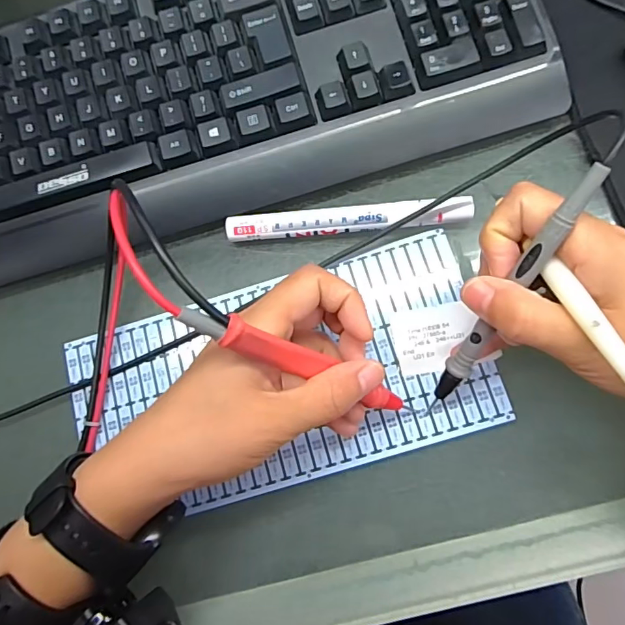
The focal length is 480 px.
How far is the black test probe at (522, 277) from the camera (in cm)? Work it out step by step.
Edges: (603, 163), (431, 406)
Physical size ≈ 13.8 cm
Apparent size = √((603 − 431)² + (406 − 163)²) = 298 px
Distance = focal length × physical size / apparent size = 480 × 13.8 / 298 = 22.2 cm
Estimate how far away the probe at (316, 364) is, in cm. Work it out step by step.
Edges: (181, 311), (424, 414)
Physical size ≈ 12.1 cm
Apparent size = √((424 − 181)² + (414 − 311)²) = 264 px
Distance = focal length × physical size / apparent size = 480 × 12.1 / 264 = 22.0 cm
